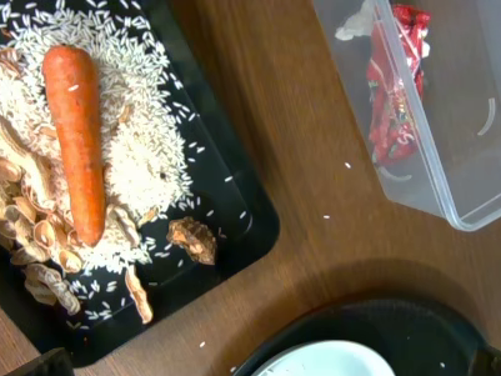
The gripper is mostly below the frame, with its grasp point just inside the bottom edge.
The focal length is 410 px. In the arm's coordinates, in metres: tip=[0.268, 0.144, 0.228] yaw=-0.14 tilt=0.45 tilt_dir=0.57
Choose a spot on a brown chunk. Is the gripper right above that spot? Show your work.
Brown chunk: at (191, 236)
Spot straight below the gripper: (168, 221)
Offset right in the image ≈ 0.016 m
Offset up in the image ≈ -0.010 m
Image right, in the arm's axes = (cos(yaw), sin(yaw)) = (cos(-0.14), sin(-0.14)) = (0.990, -0.140)
Image up, in the arm's axes = (-sin(yaw), cos(yaw)) = (0.140, 0.990)
Move = offset right * image right + offset up * image up = 0.016 * (0.990, -0.140) + (-0.010) * (0.140, 0.990) = (0.014, -0.012) m
Goal = tip + move = (0.268, 0.144) + (0.014, -0.012) = (0.282, 0.132) m
Length of the move = sqrt(0.014^2 + (-0.012)^2) = 0.018 m
Lined up (within 0.02 m)? 0.018 < 0.02, so yes
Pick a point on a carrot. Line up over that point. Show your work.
Carrot: at (69, 68)
Spot straight below the gripper: (168, 221)
Offset right in the image ≈ -0.060 m
Offset up in the image ≈ 0.103 m
Image right, in the arm's axes = (cos(yaw), sin(yaw)) = (cos(-0.14), sin(-0.14)) = (0.990, -0.140)
Image up, in the arm's axes = (-sin(yaw), cos(yaw)) = (0.140, 0.990)
Move = offset right * image right + offset up * image up = -0.060 * (0.990, -0.140) + 0.103 * (0.140, 0.990) = (-0.045, 0.110) m
Goal = tip + move = (0.268, 0.144) + (-0.045, 0.110) = (0.223, 0.254) m
Length of the move = sqrt((-0.045)^2 + 0.110^2) = 0.119 m
Lined up already (within 0.02 m)? 0.119 >= 0.02, so no
